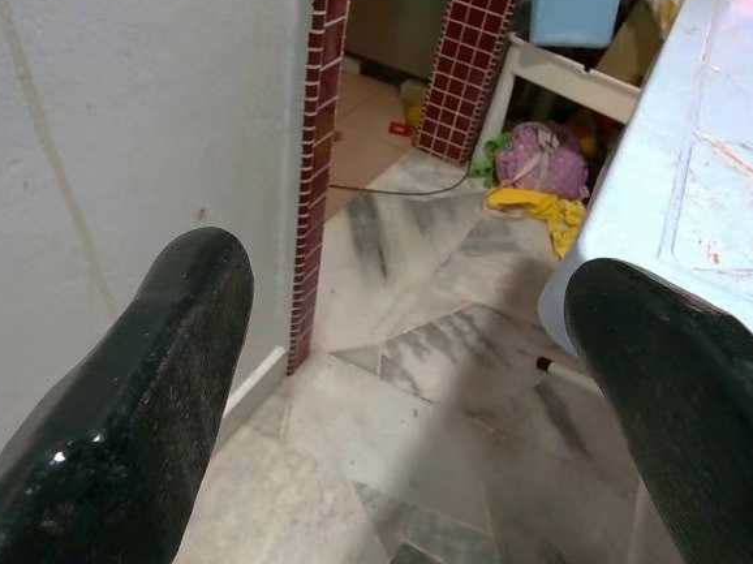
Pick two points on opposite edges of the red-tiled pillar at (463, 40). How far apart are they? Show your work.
True size ~ 17.1 cm
Opposite edges: (442, 34), (503, 52)
Size in the image = sqrt((503 - 442)**2 + (52 - 34)**2) = 64 px
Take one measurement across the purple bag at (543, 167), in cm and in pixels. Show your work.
True size ~ 20.0 cm
Opposite edges: (539, 191), (551, 123)
Size in the image = sqrt((551 - 539)**2 + (191 - 123)**2) = 69 px
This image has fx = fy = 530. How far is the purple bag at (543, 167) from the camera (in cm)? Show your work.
Depth = focal length * true size / size in the image = 530 * 20.0 / 69 = 153.6 cm
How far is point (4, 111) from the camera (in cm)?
33.6
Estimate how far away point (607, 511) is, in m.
0.894
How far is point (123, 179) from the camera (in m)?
0.448
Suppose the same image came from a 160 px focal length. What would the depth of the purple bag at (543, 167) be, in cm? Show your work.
Depth = focal length * true size / size in the image = 160 * 20.0 / 69 = 46.4 cm
